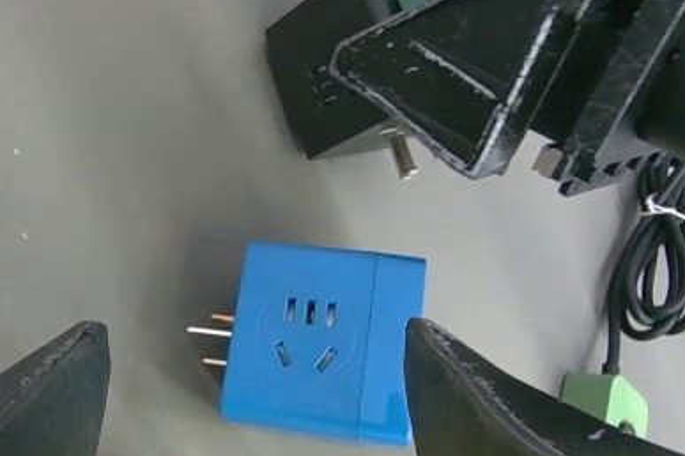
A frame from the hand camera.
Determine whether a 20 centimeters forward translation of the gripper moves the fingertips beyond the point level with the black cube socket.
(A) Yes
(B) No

(A)

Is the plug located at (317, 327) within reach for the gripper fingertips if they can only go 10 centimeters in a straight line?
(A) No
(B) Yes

(B)

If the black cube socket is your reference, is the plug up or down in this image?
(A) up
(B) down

(B)

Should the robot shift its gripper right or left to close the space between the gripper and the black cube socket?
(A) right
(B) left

(A)

